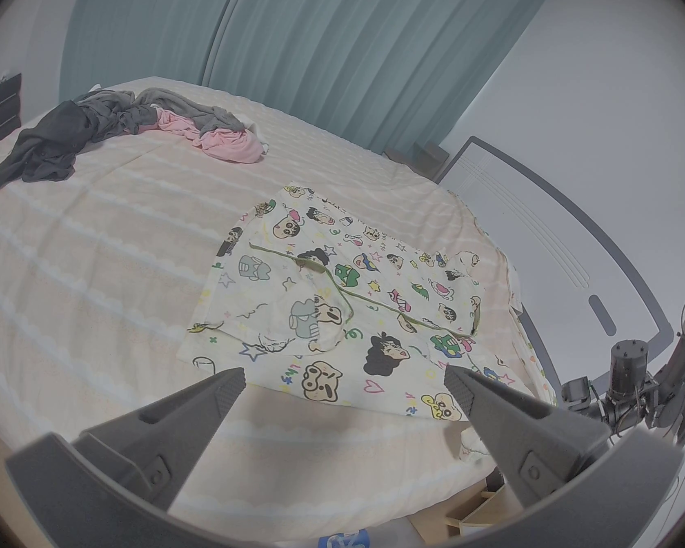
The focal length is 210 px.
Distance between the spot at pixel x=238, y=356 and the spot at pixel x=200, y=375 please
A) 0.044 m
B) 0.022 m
A
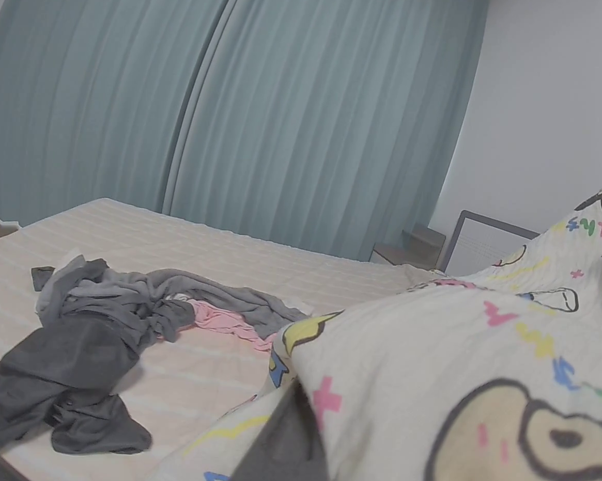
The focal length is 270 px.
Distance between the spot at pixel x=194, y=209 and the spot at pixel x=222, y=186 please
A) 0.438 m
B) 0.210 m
B
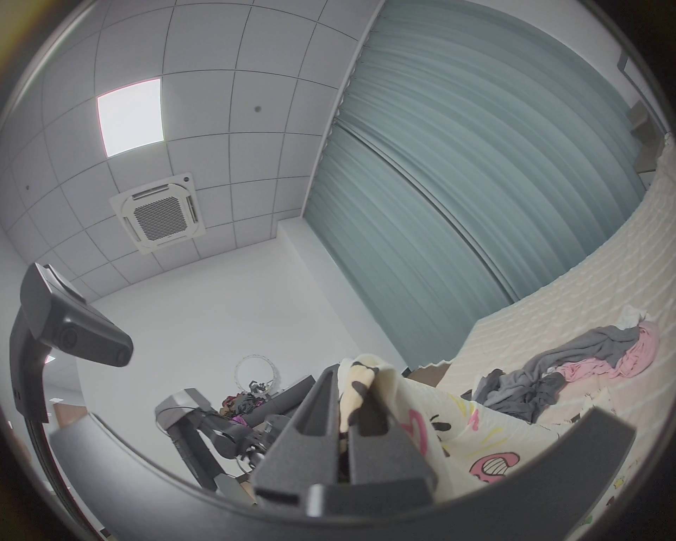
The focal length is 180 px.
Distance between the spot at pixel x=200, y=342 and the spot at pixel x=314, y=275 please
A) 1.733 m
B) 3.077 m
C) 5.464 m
A
